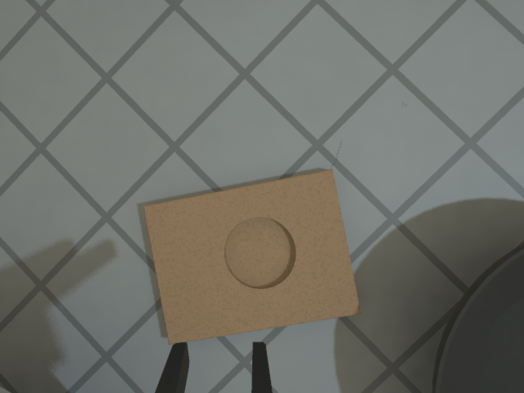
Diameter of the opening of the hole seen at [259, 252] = 3.3 centimeters
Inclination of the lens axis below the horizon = 84°
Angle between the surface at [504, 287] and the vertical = 51°
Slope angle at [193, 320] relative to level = 0°
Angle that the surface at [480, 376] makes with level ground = 35°
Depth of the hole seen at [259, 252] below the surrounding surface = 0.4 centimeters
